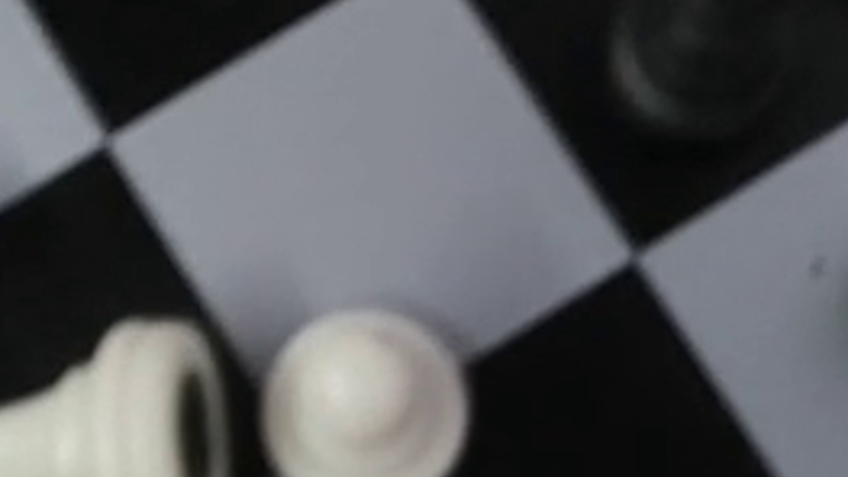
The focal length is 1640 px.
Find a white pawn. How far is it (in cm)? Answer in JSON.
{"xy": [369, 407], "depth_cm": 10.8}
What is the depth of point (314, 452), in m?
0.12
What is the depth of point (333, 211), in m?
0.13
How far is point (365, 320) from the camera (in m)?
0.13
